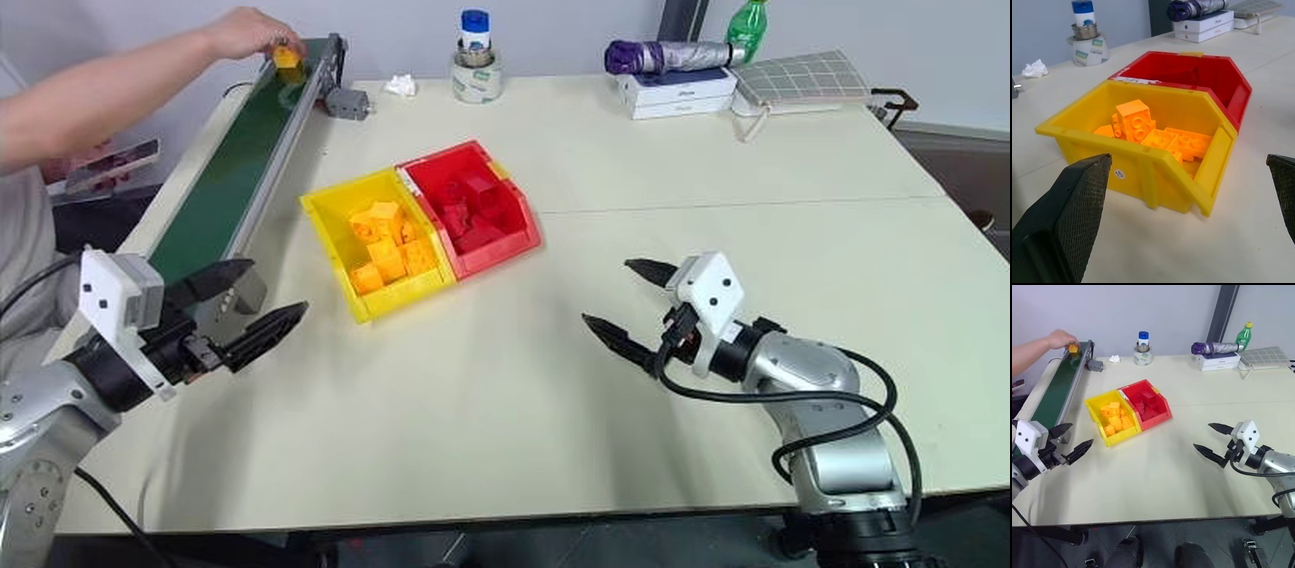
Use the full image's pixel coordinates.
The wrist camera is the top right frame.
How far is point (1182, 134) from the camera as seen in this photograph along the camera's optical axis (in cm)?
27.1

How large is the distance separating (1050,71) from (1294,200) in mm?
587

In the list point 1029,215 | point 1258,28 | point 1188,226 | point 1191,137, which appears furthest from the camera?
point 1258,28

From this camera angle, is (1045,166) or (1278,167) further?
(1045,166)

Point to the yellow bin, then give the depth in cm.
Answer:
(1155, 177), 19.5 cm

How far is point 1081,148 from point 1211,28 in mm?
588

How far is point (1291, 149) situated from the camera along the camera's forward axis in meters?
0.27

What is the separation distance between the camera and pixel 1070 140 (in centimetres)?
21.2

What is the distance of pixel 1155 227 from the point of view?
207mm

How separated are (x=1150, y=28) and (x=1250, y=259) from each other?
803 millimetres

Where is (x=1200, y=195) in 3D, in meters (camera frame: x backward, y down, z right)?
(-0.184, 0.043, 0.038)

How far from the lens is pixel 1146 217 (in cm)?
21.7

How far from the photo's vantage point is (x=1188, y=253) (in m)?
0.18

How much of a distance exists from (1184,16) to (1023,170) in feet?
1.83

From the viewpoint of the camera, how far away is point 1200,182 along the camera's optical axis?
0.19 metres

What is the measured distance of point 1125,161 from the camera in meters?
0.20

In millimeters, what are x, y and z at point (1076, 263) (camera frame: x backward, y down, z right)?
(-67, 35, -22)

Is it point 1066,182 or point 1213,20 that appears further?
point 1213,20
